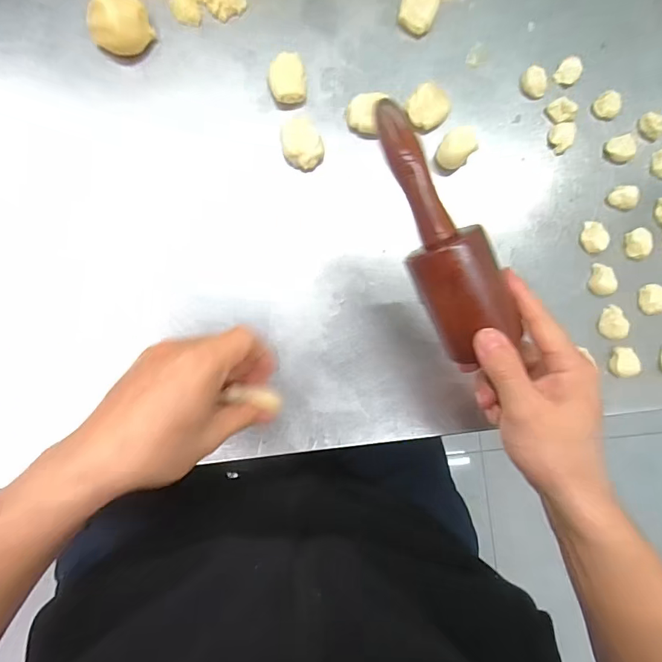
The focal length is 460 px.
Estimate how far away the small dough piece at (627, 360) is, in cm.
43.0
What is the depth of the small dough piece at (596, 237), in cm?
44.5
